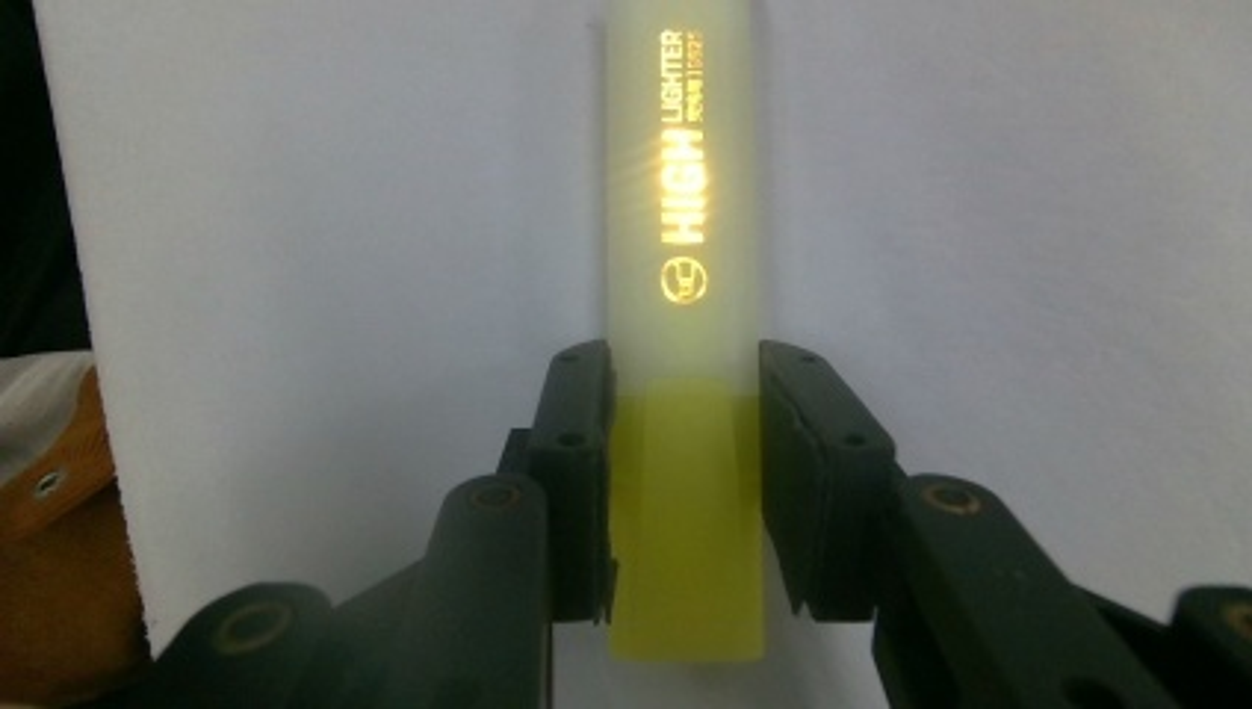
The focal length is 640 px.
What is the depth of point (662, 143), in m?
0.09
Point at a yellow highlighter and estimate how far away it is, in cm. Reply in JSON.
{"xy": [680, 131], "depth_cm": 9.4}
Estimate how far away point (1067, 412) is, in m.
0.11
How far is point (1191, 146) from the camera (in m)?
0.12
